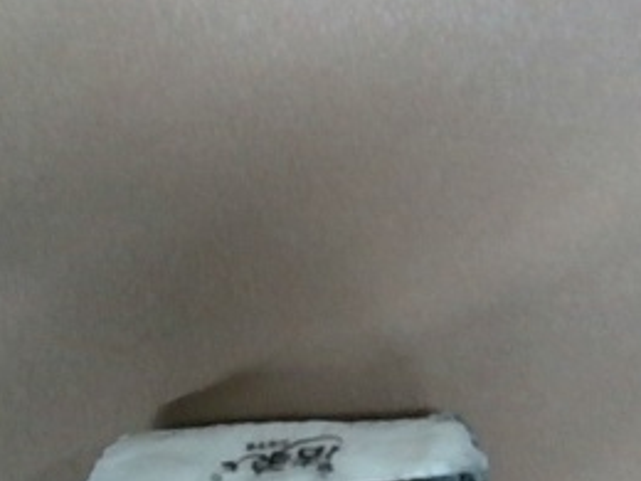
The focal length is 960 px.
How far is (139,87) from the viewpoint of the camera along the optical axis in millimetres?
133

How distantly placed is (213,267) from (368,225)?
23mm

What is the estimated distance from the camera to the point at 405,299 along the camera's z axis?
0.140 metres

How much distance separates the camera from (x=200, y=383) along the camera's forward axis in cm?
14.3

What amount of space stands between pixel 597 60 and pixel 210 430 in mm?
74

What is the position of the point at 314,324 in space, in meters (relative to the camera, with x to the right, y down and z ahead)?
(-0.001, 0.013, 0.141)

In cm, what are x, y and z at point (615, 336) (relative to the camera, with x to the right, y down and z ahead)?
(4.5, 1.5, 14.2)

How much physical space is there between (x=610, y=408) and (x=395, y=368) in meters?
0.035

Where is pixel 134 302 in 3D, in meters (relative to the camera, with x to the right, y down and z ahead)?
(-0.027, 0.009, 0.139)

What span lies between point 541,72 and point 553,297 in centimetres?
3.3

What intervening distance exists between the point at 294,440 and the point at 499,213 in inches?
1.74

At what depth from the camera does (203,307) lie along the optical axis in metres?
0.140

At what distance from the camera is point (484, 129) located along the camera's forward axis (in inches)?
5.32

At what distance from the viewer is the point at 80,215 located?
5.36 inches

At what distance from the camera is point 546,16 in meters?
0.132

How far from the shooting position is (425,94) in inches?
5.27

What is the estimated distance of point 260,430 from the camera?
127 mm

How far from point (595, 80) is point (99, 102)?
0.223 feet
